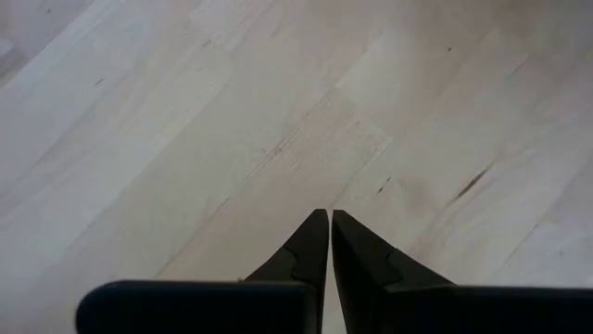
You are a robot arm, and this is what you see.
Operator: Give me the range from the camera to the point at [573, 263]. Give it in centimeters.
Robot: 17.1 centimeters.
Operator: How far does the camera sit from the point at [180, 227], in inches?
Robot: 6.6 inches.
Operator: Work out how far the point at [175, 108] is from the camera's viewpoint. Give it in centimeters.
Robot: 17.4 centimeters.
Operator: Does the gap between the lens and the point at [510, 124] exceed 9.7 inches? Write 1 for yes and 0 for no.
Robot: 0
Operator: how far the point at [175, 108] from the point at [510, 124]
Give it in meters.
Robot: 0.198 meters.
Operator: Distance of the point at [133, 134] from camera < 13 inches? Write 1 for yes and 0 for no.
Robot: 1
